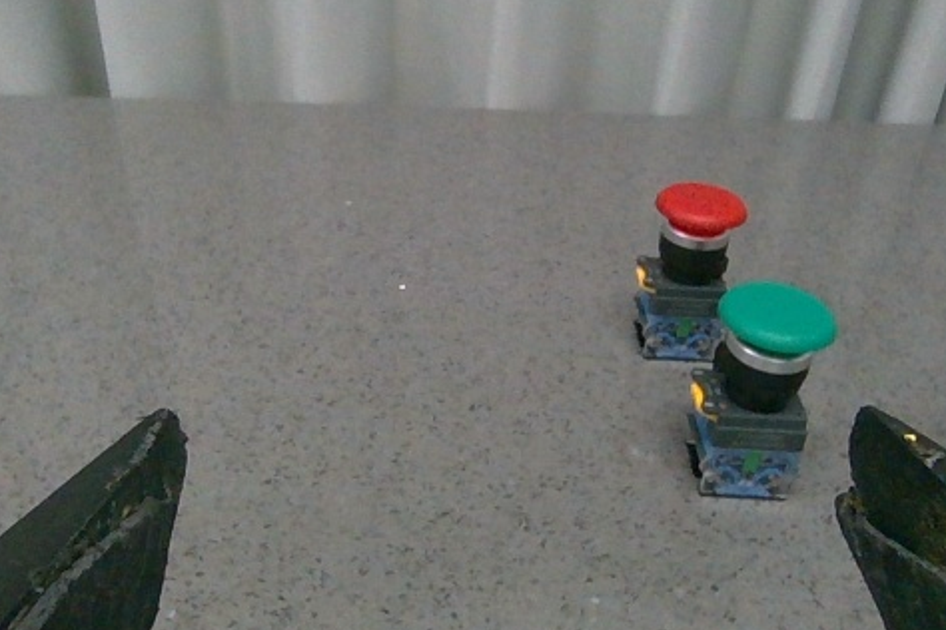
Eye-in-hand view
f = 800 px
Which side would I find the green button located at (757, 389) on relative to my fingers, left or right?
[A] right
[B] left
A
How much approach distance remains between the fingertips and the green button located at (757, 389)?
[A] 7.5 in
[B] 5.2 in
B
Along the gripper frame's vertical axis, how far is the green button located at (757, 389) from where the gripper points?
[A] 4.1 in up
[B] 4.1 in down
B
